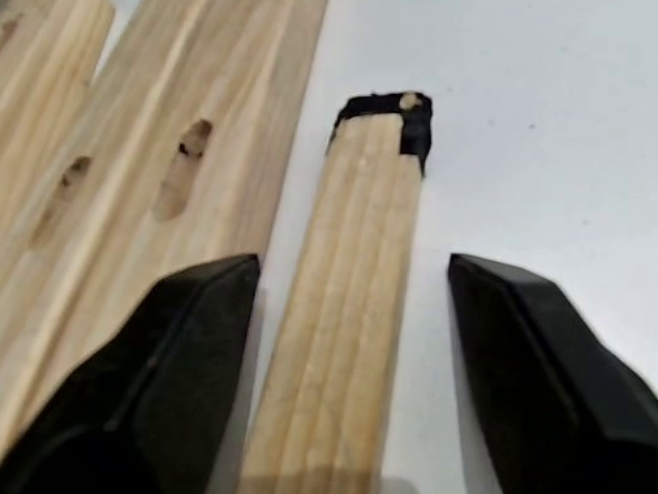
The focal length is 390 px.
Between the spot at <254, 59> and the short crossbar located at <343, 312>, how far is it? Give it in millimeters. Straight line: 88 mm.
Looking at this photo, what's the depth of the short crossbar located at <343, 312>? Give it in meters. 0.089 m from the camera.
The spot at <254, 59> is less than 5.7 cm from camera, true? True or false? false
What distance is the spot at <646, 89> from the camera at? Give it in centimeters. 10.4 cm or so.
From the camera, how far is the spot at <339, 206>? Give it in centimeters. About 10.4 cm.
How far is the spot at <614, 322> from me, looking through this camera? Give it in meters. It's 0.081 m away.
